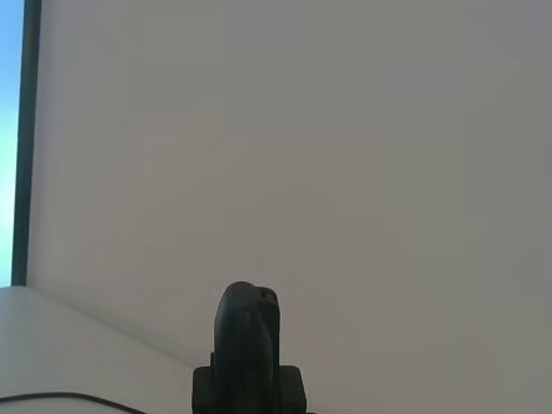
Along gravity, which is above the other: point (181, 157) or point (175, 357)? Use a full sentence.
Of point (181, 157) and point (175, 357), point (181, 157) is higher.

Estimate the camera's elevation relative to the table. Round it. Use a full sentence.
The camera is 29cm above the table.

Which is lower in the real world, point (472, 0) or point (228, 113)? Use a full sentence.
Of point (472, 0) and point (228, 113), point (228, 113) is lower.

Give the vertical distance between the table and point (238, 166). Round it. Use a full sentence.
Point (238, 166) is 25cm above the table.

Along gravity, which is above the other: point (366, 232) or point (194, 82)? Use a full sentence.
Of point (366, 232) and point (194, 82), point (194, 82) is higher.

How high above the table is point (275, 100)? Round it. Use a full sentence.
Relative to the table, the height of point (275, 100) is 33cm.

